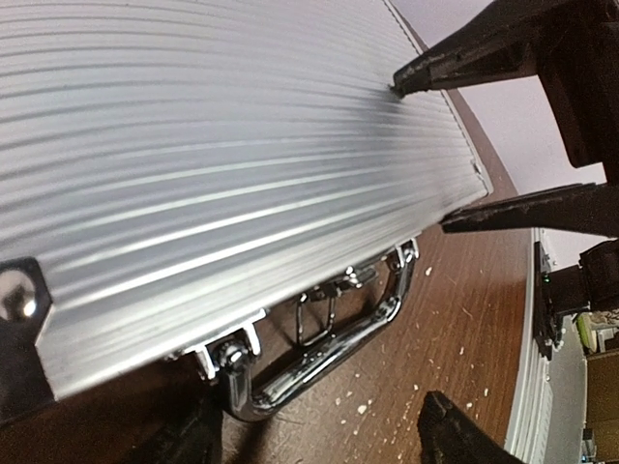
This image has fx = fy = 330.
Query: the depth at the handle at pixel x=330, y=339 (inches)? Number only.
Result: 5.1
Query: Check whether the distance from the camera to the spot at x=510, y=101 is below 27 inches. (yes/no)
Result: yes
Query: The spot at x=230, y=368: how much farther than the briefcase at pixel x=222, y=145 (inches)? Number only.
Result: 0.9
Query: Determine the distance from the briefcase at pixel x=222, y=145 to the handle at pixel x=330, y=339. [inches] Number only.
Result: 3.8
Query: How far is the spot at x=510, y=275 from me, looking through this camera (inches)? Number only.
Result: 12.6
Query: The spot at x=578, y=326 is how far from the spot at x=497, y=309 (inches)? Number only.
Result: 23.6
